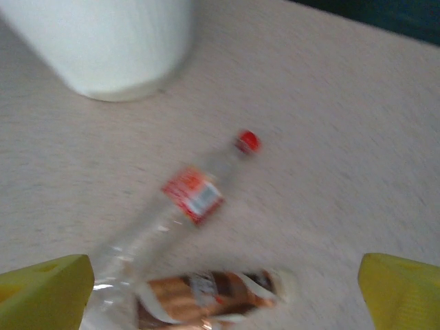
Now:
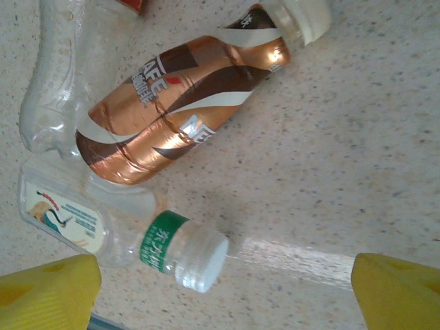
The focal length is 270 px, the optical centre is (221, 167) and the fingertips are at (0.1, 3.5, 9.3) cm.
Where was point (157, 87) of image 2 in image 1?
[209, 300]
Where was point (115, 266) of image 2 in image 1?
out of view
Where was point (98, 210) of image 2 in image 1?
out of view
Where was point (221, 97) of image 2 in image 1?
[235, 317]
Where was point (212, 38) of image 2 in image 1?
[241, 281]
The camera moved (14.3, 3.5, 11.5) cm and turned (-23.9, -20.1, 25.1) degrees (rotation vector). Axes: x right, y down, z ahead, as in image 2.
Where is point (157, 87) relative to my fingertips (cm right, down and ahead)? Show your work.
Same point in image 1: (209, 300)
Lens distortion: small
Without the rotation = (209, 300) rotated by (23.9, 20.1, -25.1) degrees = (334, 157)
Parallax in x = 334 - 157 = 177 px
Pixels from centre = 334 - 221 = 113 px
Depth = (focal length × move right - pixels from centre × move ahead) / parallax = (270 × 14.3 - 113 × 11.5) / 177 = (3861 - 1299.5) / 177 = 2561.5 / 177 = 14.5 cm
Right of the camera = (x - centre x) × depth / focal length = (157 - 221) × 14.5 / 270 = -3.4 cm
Down from the camera = (y - centre y) × depth / focal length = (87 - 167) × 14.5 / 270 = -4.3 cm
Offset = (right, down, depth) - fingertips = (-3.4, -4.3, 14.5) - (0.1, 3.5, 9.3) = (-3.5, -7.8, 5.2) cm
Is that point where the fingertips would close? no
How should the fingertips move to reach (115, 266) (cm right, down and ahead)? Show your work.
Same point in image 1: out of view, so can't triangulate
Depth ≈ 18.5 cm
Right of the camera = (x - centre x) × depth / focal length = (115 - 221) × 18.5 / 270 = -7.3 cm
Down from the camera = (y - centre y) × depth / focal length = (266 - 167) × 18.5 / 270 = 6.8 cm
Offset = (right, down, depth) - fingertips = (-7.3, 6.8, 18.5) - (0.1, 3.5, 9.3) = (-7.4, 3.3, 9.2) cm
Is that point where the fingertips would close? no
